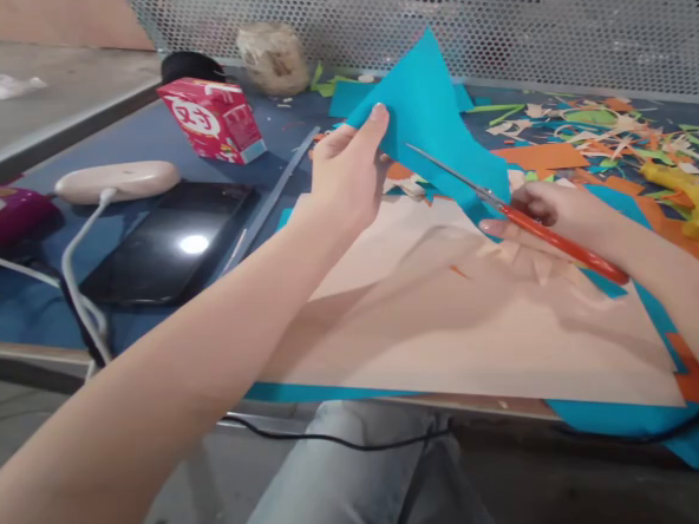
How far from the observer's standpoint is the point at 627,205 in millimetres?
336

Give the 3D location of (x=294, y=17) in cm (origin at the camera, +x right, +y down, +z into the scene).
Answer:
(-9.2, -49.7, 51.9)

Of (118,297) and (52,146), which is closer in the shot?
(118,297)

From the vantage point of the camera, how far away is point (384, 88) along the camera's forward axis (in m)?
0.23

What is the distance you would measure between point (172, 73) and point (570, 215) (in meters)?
0.58

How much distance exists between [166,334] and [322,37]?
0.58 meters

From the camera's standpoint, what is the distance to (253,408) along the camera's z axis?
111.1cm

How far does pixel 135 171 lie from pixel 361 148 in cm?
27.2

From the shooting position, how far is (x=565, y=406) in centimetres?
24.2

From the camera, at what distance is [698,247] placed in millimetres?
293

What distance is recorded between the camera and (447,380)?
0.849 ft

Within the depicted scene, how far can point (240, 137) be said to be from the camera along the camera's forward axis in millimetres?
412

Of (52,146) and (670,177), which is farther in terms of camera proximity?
(52,146)

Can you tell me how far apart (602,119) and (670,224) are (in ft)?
0.82

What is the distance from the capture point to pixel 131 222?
0.39 m

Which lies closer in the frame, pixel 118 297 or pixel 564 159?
pixel 118 297

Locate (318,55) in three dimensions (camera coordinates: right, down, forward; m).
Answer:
(-0.056, -0.434, 0.547)

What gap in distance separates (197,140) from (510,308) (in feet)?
1.29

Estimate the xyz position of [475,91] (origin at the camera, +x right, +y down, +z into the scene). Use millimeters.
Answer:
(202, -367, 531)

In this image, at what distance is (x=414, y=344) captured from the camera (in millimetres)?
275

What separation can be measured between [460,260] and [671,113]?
51.3cm
